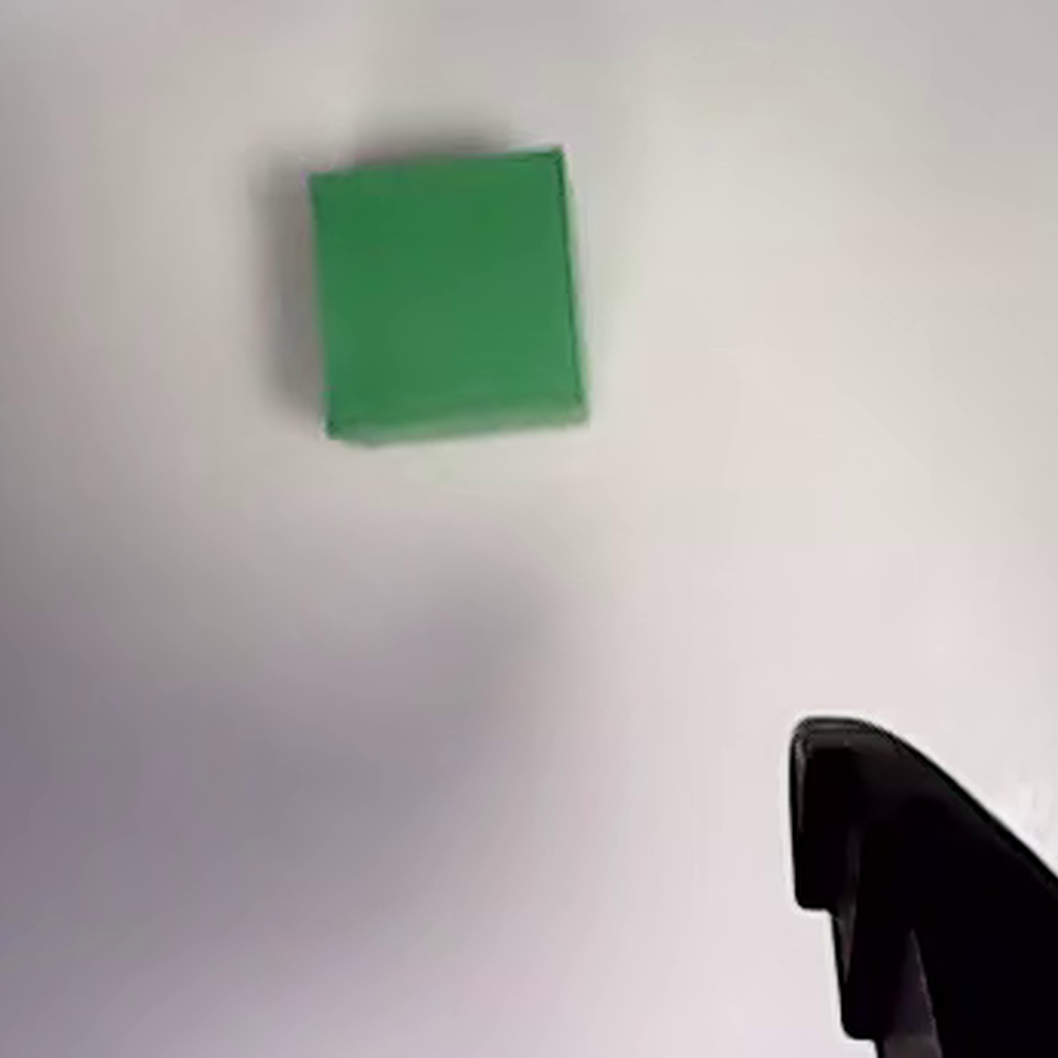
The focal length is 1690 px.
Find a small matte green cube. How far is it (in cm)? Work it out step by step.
Pixel: (441, 255)
Endpoints: (318, 308), (574, 286)
Size in the image = √((574 - 318)² + (308 - 286)²) = 257 px
Physical size ≈ 2.2 cm
Distance from the camera = focal length × physical size / size in the image = 1690 × 2.2 / 257 = 14.5 cm
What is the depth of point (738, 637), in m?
0.160
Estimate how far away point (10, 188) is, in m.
0.156
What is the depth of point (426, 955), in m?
0.156
